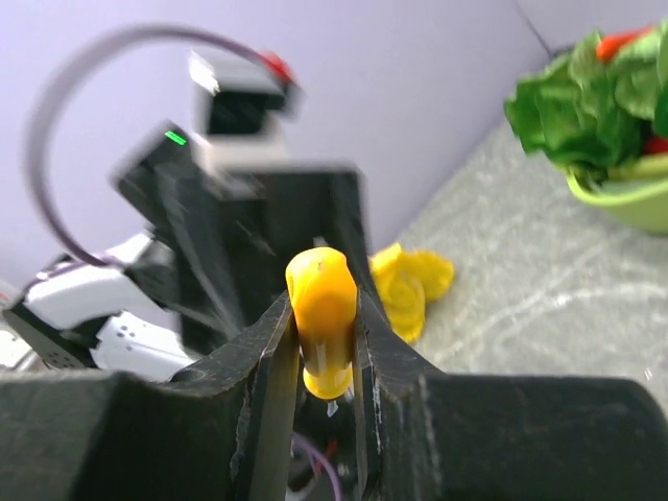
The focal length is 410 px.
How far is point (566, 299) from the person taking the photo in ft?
1.406

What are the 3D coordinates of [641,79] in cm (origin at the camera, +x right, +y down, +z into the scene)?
(26.8, -15.0, 36.3)

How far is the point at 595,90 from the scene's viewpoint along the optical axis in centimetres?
38.0

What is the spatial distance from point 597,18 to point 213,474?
0.909 metres

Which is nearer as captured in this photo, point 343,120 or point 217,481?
point 217,481

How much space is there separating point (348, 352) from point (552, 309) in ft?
1.250

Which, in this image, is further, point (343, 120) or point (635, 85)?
point (343, 120)

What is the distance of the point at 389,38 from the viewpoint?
0.750 metres

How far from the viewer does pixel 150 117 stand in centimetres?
70.5

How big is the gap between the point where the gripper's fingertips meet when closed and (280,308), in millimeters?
30

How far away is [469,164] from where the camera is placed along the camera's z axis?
0.777 m

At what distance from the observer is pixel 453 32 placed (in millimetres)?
778

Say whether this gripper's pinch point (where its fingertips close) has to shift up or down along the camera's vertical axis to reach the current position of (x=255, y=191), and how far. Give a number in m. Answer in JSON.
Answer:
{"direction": "up", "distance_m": 0.051}

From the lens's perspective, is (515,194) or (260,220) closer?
(260,220)

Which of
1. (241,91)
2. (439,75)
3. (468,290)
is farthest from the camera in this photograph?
(439,75)

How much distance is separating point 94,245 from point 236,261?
0.644 metres

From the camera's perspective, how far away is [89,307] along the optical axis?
1.395ft

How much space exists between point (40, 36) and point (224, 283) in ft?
2.251

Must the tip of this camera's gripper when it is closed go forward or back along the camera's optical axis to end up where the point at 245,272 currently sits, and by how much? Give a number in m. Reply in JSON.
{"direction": "forward", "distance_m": 0.065}

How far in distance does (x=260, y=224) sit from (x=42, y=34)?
65.6 cm

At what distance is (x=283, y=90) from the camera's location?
0.750 ft

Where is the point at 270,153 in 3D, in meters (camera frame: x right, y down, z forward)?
(-0.043, -0.057, 0.248)

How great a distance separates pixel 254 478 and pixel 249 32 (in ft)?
2.467

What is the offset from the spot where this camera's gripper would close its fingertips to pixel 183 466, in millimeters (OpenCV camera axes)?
(-15, 9, -98)

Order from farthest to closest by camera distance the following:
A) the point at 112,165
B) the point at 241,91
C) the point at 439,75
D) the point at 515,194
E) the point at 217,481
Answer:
the point at 439,75, the point at 112,165, the point at 515,194, the point at 241,91, the point at 217,481

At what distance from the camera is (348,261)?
0.233 metres

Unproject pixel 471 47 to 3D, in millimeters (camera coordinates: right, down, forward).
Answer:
(252, -391, 793)
